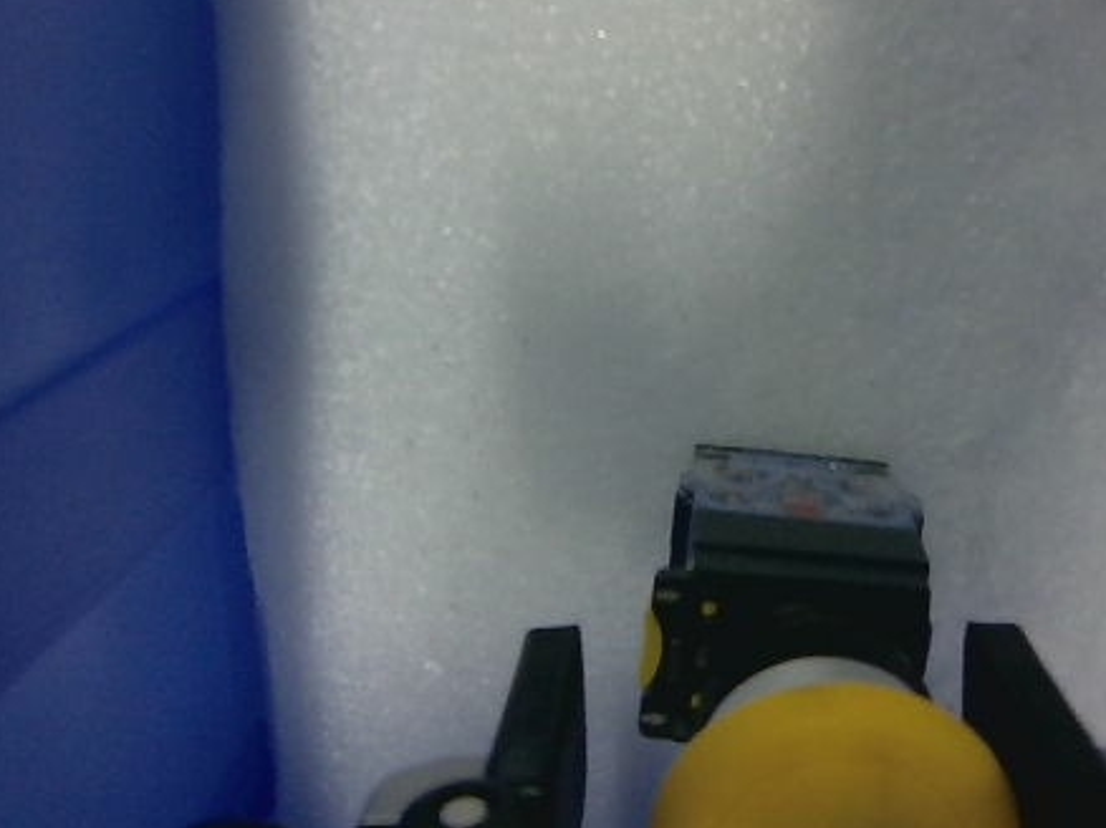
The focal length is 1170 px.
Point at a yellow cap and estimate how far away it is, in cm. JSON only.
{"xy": [837, 786], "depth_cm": 11.9}
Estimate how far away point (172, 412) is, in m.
0.17
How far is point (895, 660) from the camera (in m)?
0.15
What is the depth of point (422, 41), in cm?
17.5
